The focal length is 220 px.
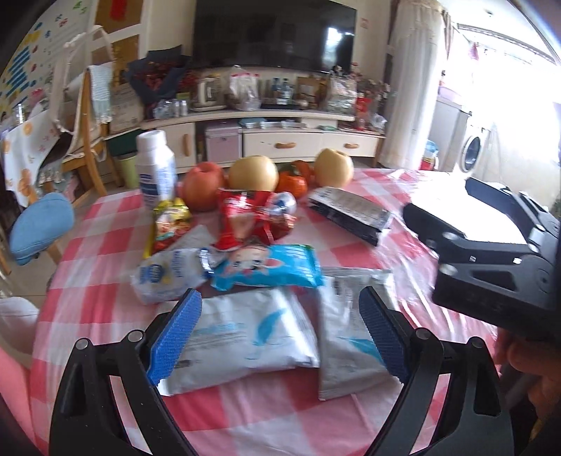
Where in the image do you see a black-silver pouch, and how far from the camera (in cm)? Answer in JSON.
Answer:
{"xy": [351, 210], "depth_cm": 31.5}

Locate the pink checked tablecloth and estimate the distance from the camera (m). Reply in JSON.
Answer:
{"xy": [116, 218], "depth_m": 0.300}

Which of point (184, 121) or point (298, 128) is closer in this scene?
point (184, 121)

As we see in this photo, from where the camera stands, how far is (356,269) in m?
0.244

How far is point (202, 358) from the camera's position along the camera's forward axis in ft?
0.457

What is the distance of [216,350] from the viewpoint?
0.478 feet

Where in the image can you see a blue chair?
[39,225]

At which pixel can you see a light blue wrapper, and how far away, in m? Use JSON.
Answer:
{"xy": [270, 268], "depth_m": 0.207}

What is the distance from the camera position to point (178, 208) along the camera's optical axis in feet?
0.880

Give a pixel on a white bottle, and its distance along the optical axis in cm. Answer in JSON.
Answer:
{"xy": [154, 168], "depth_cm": 24.3}

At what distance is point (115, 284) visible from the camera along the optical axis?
0.201 m

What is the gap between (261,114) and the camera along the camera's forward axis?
3.950ft

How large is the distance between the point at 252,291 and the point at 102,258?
230 millimetres

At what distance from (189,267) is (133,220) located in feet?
0.643

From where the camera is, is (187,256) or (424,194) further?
(424,194)

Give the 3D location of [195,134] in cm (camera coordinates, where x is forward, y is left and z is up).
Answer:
(117.4, 53.8, 61.1)

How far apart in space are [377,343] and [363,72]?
2047 millimetres

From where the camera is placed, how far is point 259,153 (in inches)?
53.08

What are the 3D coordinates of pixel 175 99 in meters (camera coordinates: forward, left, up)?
(1.024, 0.652, 0.813)

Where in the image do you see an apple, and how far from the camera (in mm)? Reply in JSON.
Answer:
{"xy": [203, 186], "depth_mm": 295}

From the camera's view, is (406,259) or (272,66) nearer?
(406,259)

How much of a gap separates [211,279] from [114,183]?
1.638 m

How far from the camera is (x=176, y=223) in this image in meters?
0.263
